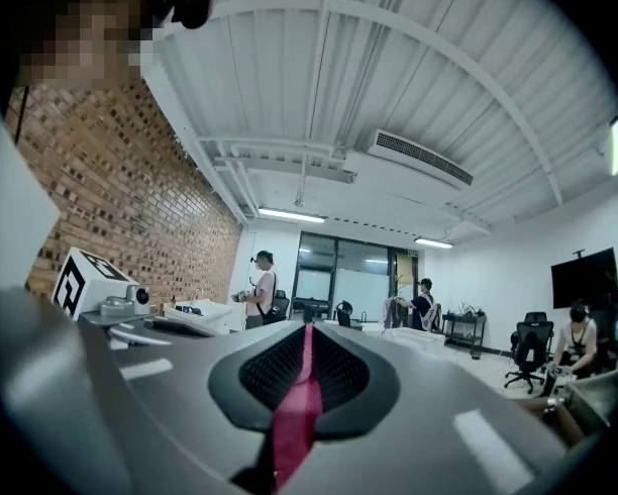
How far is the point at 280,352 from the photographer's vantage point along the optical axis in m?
0.080

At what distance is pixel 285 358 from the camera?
0.086 meters

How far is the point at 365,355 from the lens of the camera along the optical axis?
0.065 meters

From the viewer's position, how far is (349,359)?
7.0cm

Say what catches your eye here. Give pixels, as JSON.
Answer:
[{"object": "pink strip", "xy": [296, 415]}]
